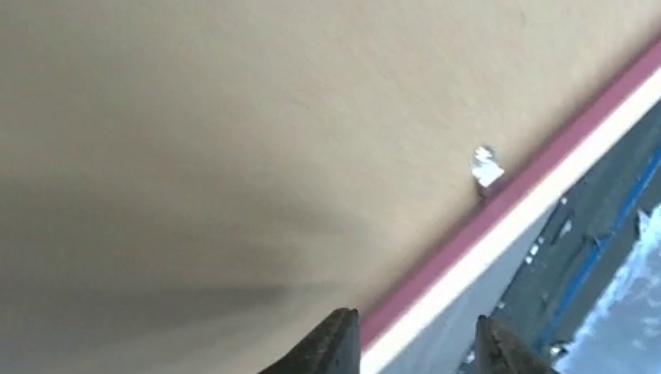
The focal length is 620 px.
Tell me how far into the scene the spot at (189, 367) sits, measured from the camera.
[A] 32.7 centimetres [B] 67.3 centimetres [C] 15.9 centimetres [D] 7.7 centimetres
C
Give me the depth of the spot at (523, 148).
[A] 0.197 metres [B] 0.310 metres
A
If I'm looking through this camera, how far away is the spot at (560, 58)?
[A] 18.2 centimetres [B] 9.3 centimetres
A
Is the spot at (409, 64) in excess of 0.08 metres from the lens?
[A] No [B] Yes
B
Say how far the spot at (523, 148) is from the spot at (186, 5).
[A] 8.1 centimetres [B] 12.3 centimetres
B
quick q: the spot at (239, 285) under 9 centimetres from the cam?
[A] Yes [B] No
B
